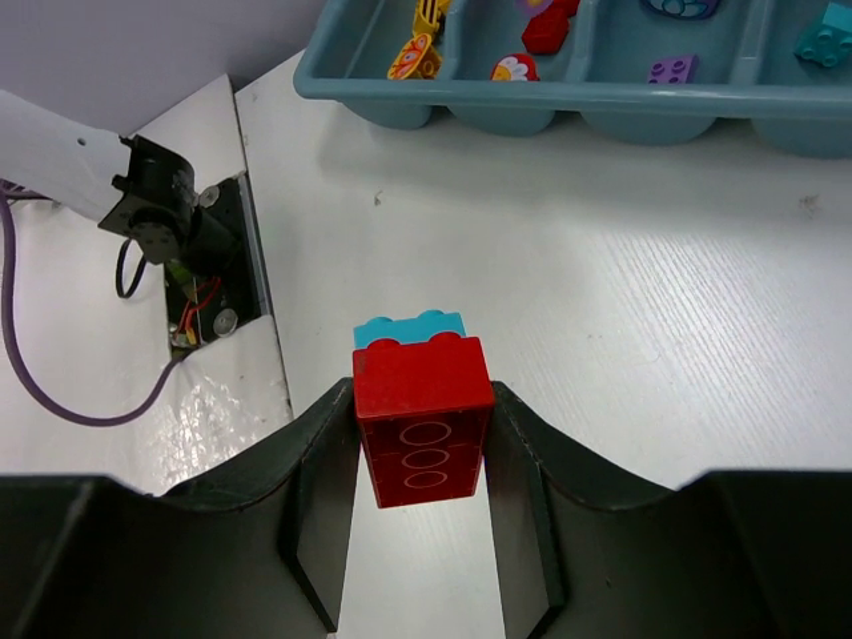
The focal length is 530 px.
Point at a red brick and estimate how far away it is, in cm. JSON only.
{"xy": [424, 431], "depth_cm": 12.8}
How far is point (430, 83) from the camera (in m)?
0.42
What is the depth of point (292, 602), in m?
0.08
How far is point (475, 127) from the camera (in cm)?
48.8
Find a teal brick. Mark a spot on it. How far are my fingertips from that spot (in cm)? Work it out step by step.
Where the fingertips would meet: at (421, 391), depth ≈ 14.9 cm
Teal brick: at (409, 329), depth ≈ 14.5 cm
Ahead = object depth - fingertip depth = 14.5 - 14.9 = -0.4 cm
Right of the fingertips ≈ -0.3 cm
Down from the fingertips ≈ -1.7 cm
Distance = √(ahead² + right² + down²) = √((-0.4)² + (-0.3)² + (-1.7)²) = 1.8 cm
